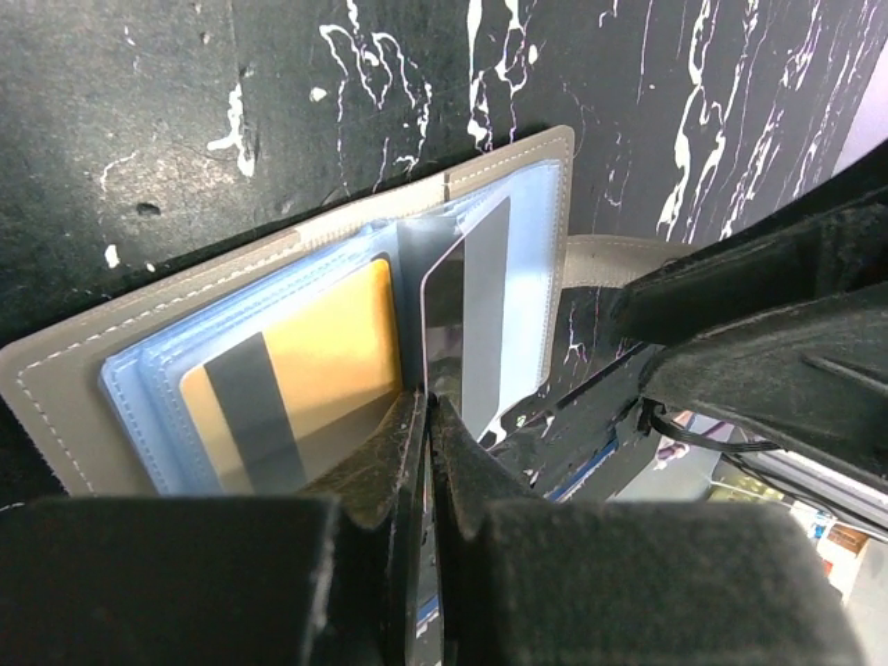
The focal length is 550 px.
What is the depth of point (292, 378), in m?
0.115
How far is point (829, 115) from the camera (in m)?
0.419
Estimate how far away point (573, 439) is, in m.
0.292
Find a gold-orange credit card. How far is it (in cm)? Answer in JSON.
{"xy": [285, 403], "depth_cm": 11.6}
